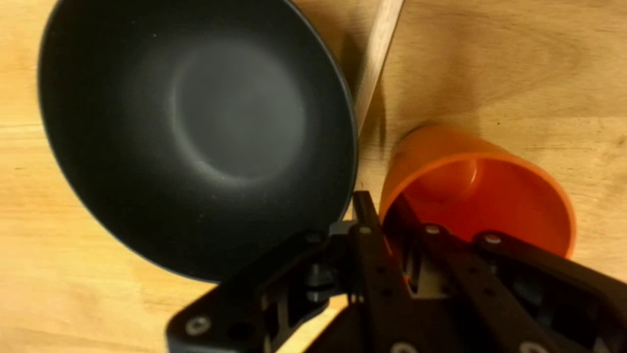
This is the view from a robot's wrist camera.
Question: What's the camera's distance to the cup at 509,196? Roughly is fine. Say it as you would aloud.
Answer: one hundred eighty-four millimetres

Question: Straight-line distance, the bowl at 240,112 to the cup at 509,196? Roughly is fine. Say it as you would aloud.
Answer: one hundred seventy-one millimetres

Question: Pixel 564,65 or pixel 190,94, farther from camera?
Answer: pixel 190,94

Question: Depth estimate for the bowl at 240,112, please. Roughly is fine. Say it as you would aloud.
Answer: two hundred forty-five millimetres

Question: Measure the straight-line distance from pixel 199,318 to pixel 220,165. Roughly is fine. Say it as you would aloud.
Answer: one hundred eighty-six millimetres

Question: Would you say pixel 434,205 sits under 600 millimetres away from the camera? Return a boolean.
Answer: true

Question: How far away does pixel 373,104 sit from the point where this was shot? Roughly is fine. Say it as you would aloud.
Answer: two hundred twenty-eight millimetres

